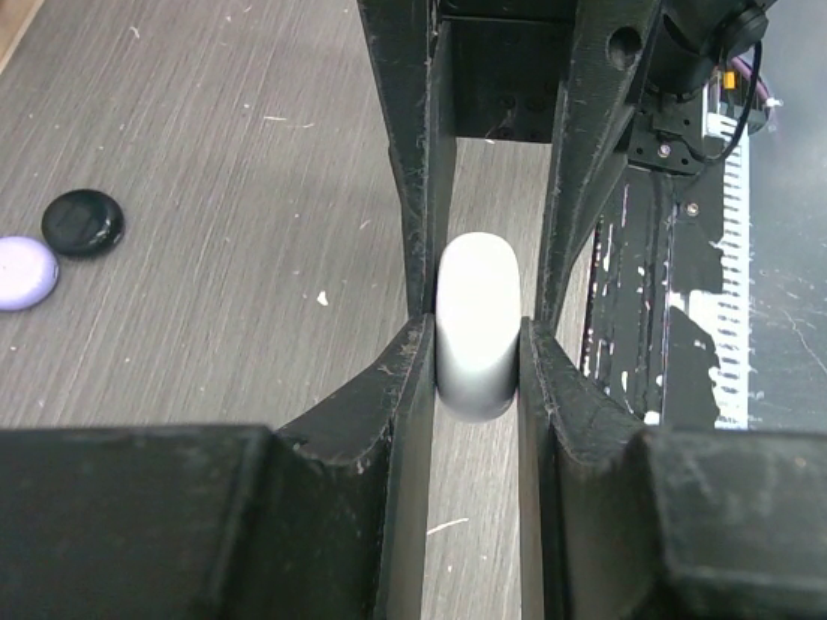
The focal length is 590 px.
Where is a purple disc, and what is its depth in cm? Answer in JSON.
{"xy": [27, 264], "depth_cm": 37.5}
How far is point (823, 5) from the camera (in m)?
0.595
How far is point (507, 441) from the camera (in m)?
0.402
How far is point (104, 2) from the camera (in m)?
0.471
